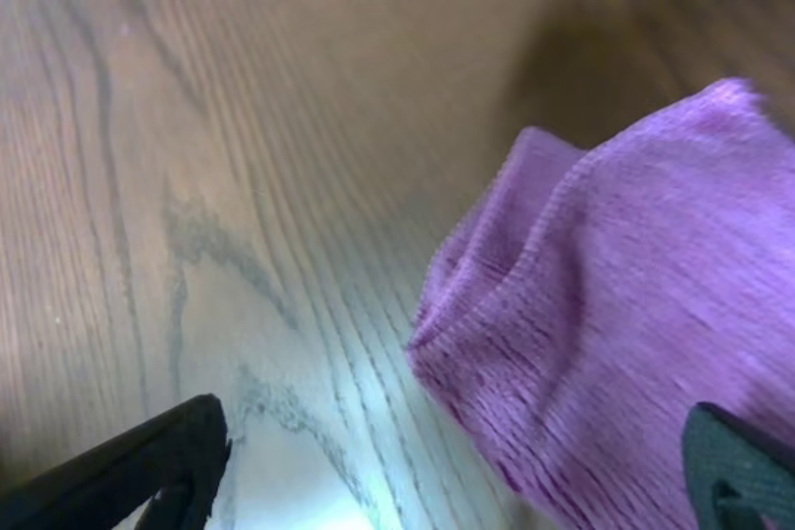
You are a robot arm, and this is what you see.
the cloth at pixel (669, 271) left-right offset (meters): right: 0.06
end effector to the cloth at pixel (669, 271) axial (meters): 0.04
